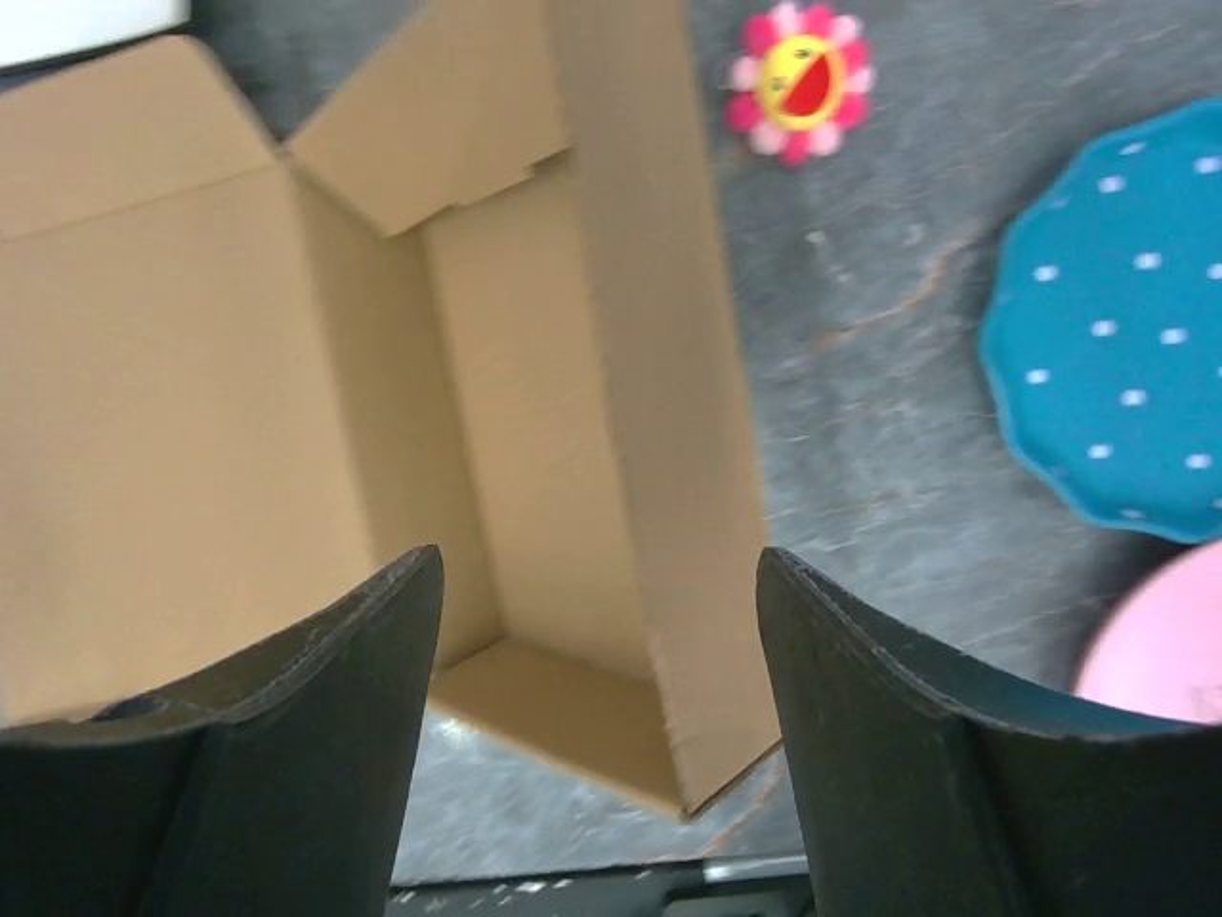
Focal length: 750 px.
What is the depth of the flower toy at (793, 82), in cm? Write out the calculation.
True size ~ 6.4 cm
Edges: (731, 71), (866, 97)
Apparent size = sqrt((866 - 731)**2 + (97 - 71)**2) = 137 px
Depth = focal length * true size / apparent size = 750 * 6.4 / 137 = 35.0 cm
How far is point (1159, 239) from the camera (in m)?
0.345
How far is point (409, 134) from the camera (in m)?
0.287
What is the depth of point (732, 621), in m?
0.242
